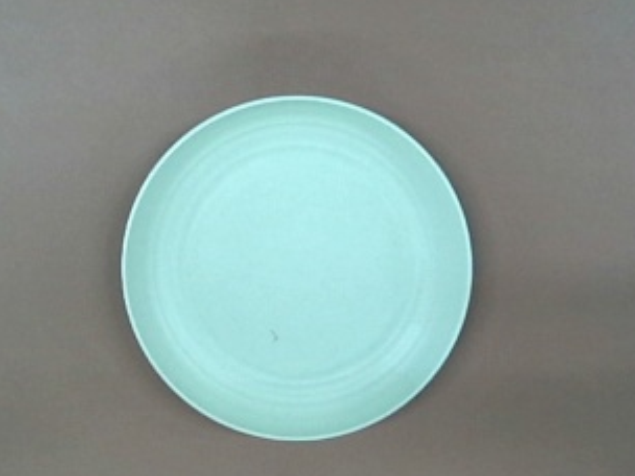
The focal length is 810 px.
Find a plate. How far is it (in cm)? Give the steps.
Location: (295, 243)
Endpoints: (122, 268), (471, 268)
Span in the image = 471 - 122 = 349 px
Real span ≈ 22.5 cm
Depth = focal length * real span / span in the image = 810 * 22.5 / 349 = 52.2 cm
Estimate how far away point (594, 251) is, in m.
0.539
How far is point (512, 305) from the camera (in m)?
0.545
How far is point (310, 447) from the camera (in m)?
0.559
